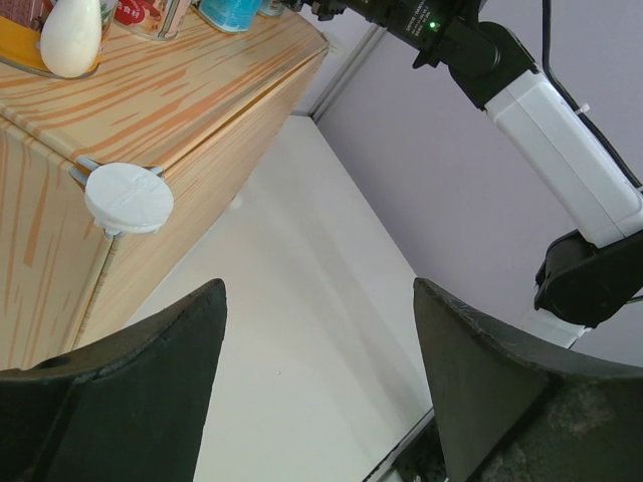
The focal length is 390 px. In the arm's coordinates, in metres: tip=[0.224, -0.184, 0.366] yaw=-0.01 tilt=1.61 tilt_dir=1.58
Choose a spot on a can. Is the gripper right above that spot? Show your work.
Can: pixel (153, 19)
Spot straight below the gripper: (110, 472)
Gap right in the picture ≈ -0.110 m (measured parallel to the ground, though from here the point appears right of the landing spot)
Gap up in the picture ≈ 0.206 m
Picture right, in the arm's axes = (cos(yaw), sin(yaw)) = (cos(-0.01), sin(-0.01)) = (1.000, -0.010)
Picture up, in the arm's axes = (-sin(yaw), cos(yaw)) = (0.010, 1.000)
Move = gap right × picture right + gap up × picture up = -0.110 × (1.000, -0.010) + 0.206 × (0.010, 1.000) = (-0.108, 0.207) m
Goal = tip + move = (0.224, -0.184) + (-0.108, 0.207) = (0.116, 0.023) m
Length of the move = √((-0.108)² + 0.207²) = 0.233 m
Lined up (within 0.02 m)? 0.233 ≥ 0.02, so no
